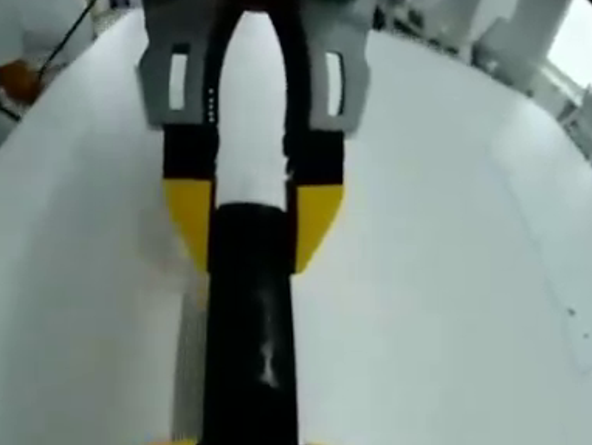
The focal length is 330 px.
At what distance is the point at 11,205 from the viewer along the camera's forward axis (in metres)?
0.191

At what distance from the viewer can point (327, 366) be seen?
17.1 centimetres

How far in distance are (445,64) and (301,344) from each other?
28.65 inches

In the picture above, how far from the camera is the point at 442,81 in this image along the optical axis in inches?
21.06

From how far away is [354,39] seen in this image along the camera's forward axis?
0.397 ft

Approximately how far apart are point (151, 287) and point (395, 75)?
48.3 cm

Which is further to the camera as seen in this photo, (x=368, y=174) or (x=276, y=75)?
(x=276, y=75)

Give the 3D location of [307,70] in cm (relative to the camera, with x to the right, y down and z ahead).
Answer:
(0.7, -6.3, 12.6)

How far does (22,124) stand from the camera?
25.8 cm

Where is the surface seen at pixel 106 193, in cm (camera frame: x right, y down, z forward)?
(-13.9, -2.7, 21.6)

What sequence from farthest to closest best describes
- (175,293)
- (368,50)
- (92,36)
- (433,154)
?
(92,36) > (368,50) > (433,154) > (175,293)

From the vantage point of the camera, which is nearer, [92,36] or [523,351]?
[523,351]

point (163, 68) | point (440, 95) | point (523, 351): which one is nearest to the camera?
point (163, 68)

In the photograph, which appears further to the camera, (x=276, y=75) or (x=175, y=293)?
(x=276, y=75)

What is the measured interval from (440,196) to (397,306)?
14.0 centimetres

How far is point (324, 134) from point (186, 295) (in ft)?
0.388

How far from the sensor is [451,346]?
196 mm

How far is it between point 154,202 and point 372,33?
2.156 feet

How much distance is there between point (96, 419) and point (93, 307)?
0.218 ft

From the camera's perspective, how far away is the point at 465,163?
13.79 inches

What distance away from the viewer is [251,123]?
0.986 ft

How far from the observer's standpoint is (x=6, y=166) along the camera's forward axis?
21.6 cm

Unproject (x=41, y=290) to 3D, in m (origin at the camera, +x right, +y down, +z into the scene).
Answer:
(-0.159, 0.036, 0.157)
